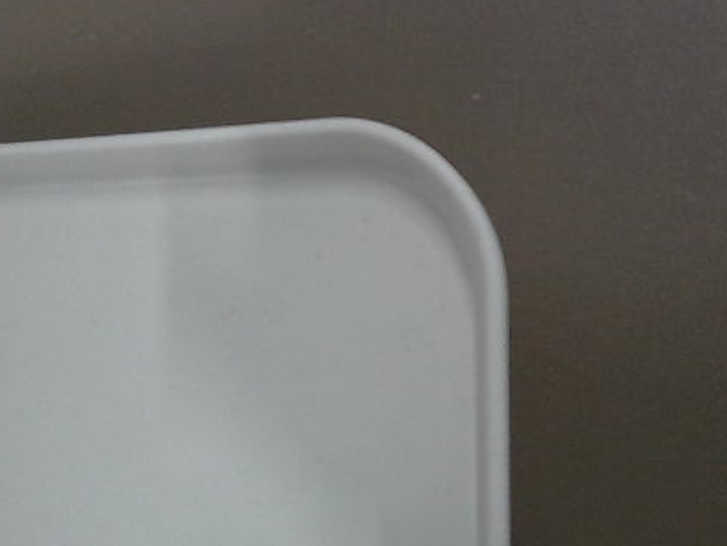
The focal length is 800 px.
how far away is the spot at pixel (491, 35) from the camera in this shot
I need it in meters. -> Depth: 0.214 meters.
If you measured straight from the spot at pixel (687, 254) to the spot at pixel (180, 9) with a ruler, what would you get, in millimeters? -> 163 millimeters or so.
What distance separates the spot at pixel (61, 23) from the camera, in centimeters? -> 25.7 centimeters, roughly.
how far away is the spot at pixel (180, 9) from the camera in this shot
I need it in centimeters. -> Its depth is about 24.4 centimeters.
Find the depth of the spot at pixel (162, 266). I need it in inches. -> Maybe 8.8 inches.
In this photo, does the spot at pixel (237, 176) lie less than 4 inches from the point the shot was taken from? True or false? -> False
